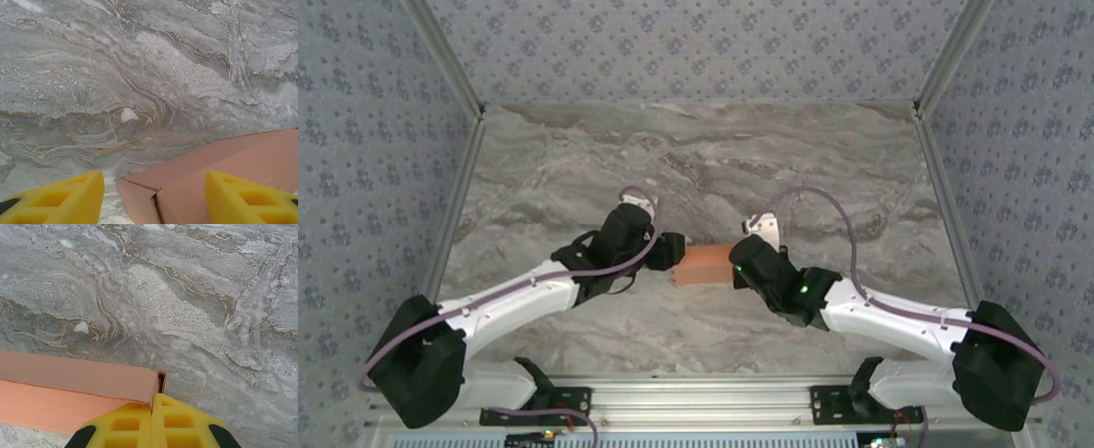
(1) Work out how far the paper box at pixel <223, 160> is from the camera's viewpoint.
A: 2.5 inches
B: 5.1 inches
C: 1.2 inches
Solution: B
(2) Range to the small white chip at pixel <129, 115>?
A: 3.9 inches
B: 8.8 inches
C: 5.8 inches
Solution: B
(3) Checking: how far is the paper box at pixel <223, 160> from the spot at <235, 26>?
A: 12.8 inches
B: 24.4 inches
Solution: A
